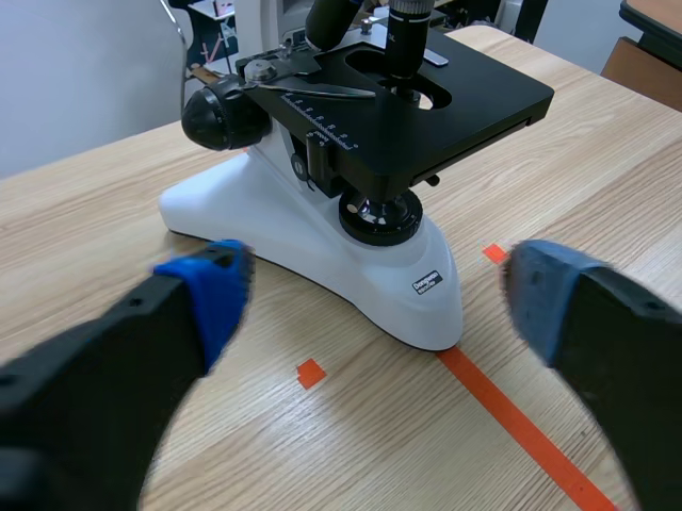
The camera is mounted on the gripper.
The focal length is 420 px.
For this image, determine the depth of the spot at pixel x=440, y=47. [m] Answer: 0.269
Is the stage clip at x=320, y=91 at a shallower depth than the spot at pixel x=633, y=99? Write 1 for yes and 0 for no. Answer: 1
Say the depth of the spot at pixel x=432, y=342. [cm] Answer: 32.1
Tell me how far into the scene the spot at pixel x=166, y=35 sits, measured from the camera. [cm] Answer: 136.4
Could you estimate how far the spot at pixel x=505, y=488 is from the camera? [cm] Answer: 27.8
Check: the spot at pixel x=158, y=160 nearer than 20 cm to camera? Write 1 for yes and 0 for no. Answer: 0
